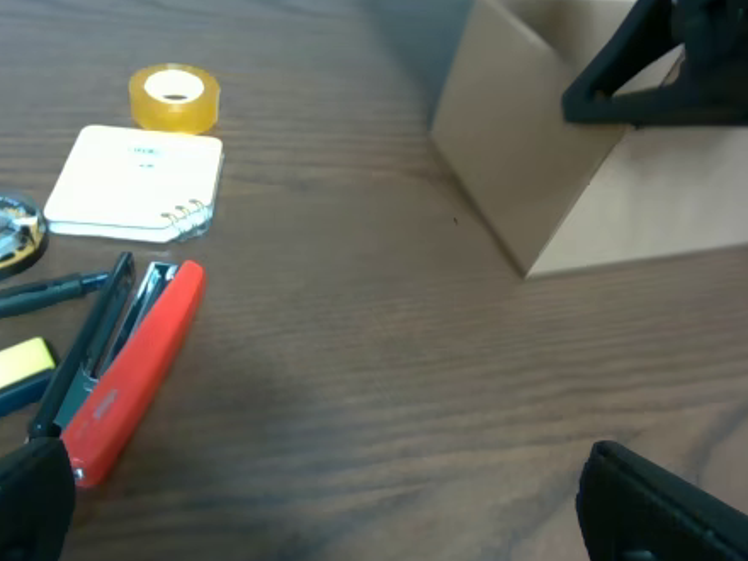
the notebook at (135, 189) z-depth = 288 mm.
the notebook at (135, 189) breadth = 80 mm.
